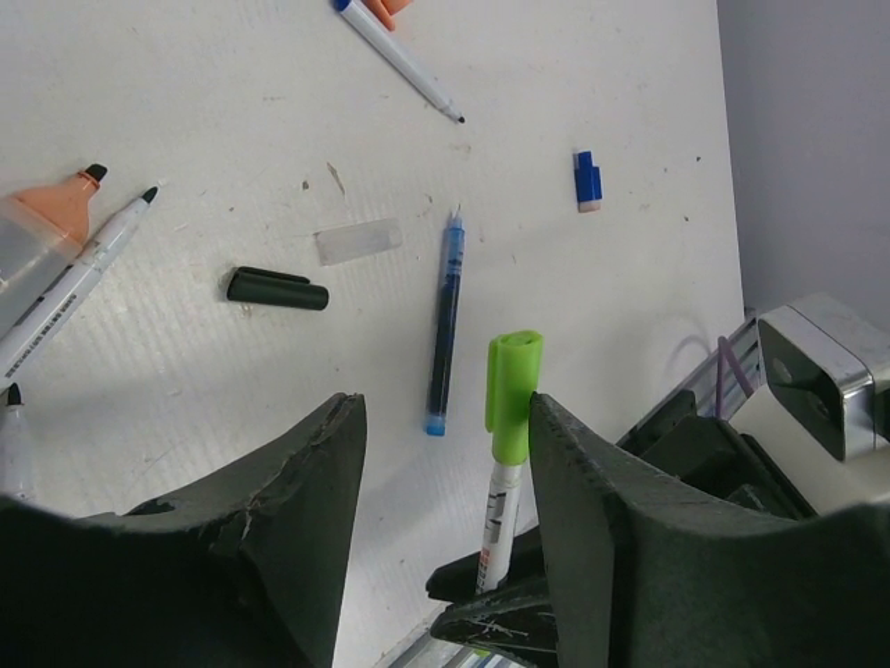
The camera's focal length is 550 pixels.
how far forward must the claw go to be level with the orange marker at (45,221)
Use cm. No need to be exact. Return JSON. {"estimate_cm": 5}
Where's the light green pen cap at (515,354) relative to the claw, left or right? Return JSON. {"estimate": "right"}
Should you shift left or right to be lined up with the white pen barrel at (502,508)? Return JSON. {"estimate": "right"}
